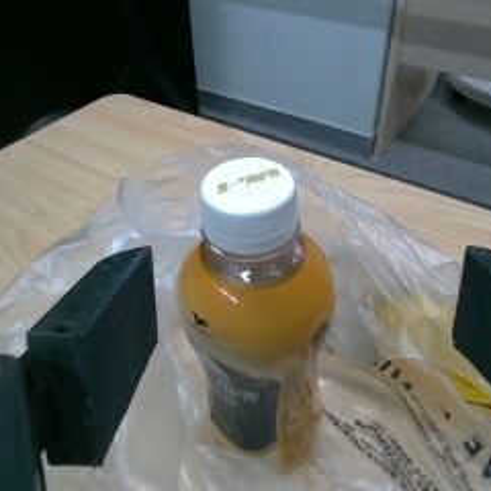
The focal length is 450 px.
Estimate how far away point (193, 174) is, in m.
0.28
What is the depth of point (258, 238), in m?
0.13
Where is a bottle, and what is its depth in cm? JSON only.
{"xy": [254, 279], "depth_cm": 14.2}
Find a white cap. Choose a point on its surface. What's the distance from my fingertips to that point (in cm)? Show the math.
Where the fingertips would meet: at (302, 271), depth ≈ 11.2 cm
White cap: at (250, 219), depth ≈ 12.8 cm
Forward = object depth − fingertip depth = 12.8 − 11.2 = 1.6 cm
Right of the fingertips ≈ -1.4 cm
Down from the fingertips ≈ -1.4 cm
Straight-line distance = √(forward² + right² + down²) = √(1.6² + (-1.4)² + (-1.4)²) = 2.5 cm
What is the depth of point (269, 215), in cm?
12.9
